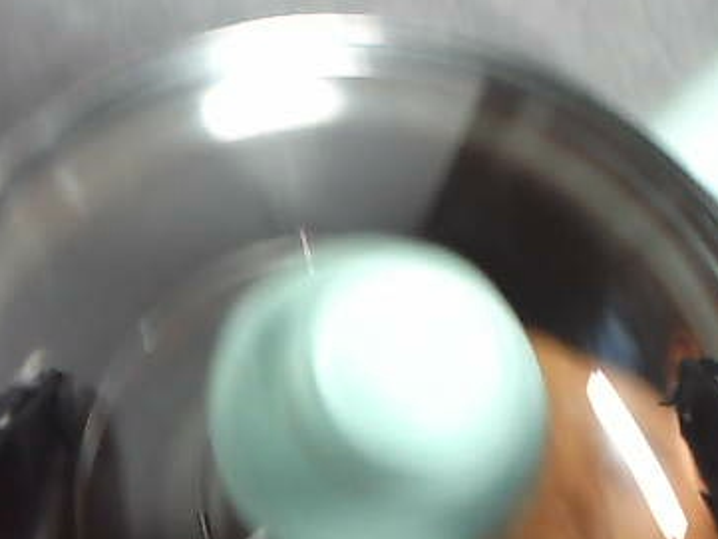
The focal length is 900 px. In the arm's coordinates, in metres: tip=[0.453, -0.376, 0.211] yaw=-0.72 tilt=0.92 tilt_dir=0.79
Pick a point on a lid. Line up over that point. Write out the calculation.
Lid: pixel (96, 253)
Where the gripper would land: (386, 392)
Gap right in the picture ≈ -0.053 m
Gap up in the picture ≈ 0.040 m
Picture right, in the arm's axes = (cos(yaw), sin(yaw)) = (cos(-0.72), sin(-0.72)) = (0.752, -0.659)
Picture up, in the arm's axes = (-sin(yaw), cos(yaw)) = (0.659, 0.752)
Move = gap right × picture right + gap up × picture up = -0.053 × (0.752, -0.659) + 0.040 × (0.659, 0.752) = (-0.013, 0.065) m
Target = tip + move = (0.453, -0.376) + (-0.013, 0.065) = (0.440, -0.311) m
Length of the move = √((-0.013)² + 0.065²) = 0.066 m
Lined up already (within 0.02 m)? 0.066 ≥ 0.02, so no
